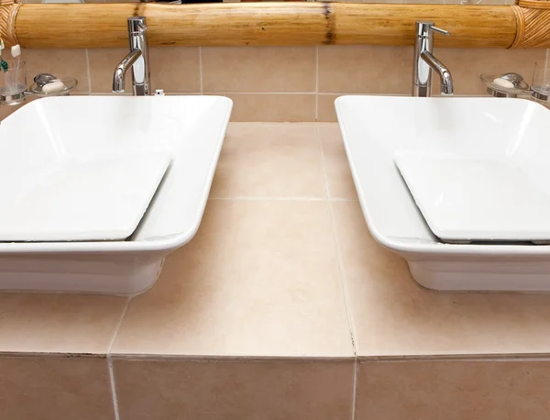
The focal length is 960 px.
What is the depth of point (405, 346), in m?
1.535
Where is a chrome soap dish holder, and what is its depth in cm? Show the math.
Position in the image: (505, 85)
Endpoints: (481, 81), (531, 90)
Span in the image = sqrt((531 - 481)^2 + (90 - 81)^2) = 51 px
Real span ≈ 11.5 cm
Depth = focal length * real span / span in the image = 960 * 11.5 / 51 = 216.5 cm
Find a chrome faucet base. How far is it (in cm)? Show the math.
Position in the image: (135, 60)
Endpoints: (134, 94), (139, 16)
Span in the image = sqrt((139 - 134)^2 + (94 - 16)^2) = 78 px
Real span ≈ 17.6 cm
Depth = focal length * real span / span in the image = 960 * 17.6 / 78 = 216.6 cm
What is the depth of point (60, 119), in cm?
204.2
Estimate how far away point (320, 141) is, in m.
2.233
